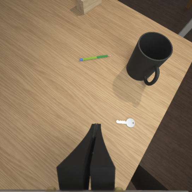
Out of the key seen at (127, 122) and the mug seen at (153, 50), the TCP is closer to the key.
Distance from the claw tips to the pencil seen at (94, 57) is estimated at 27.5 centimeters.
